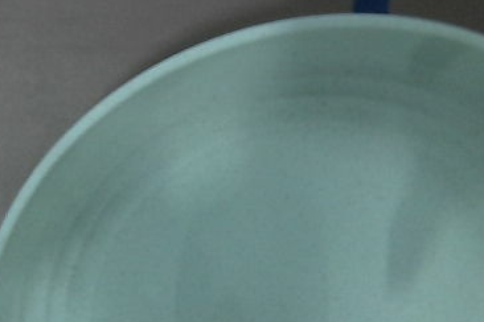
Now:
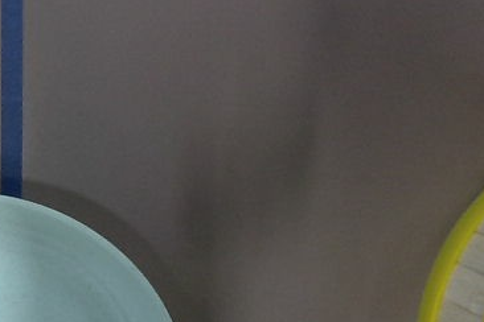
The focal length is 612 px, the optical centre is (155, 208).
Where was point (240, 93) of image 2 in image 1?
out of view
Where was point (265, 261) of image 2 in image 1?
out of view
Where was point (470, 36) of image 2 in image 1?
out of view
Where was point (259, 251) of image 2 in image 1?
out of view
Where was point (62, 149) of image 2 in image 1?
out of view
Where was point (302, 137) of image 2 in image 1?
out of view
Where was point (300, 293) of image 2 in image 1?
out of view
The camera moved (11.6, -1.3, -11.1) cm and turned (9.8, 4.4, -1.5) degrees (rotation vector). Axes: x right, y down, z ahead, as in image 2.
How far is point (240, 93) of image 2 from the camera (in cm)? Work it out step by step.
In image 1: out of view, so can't triangulate
Estimated depth ~ 29.0 cm
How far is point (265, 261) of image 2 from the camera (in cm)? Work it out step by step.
In image 1: out of view, so can't triangulate
Estimated depth ~ 30.3 cm
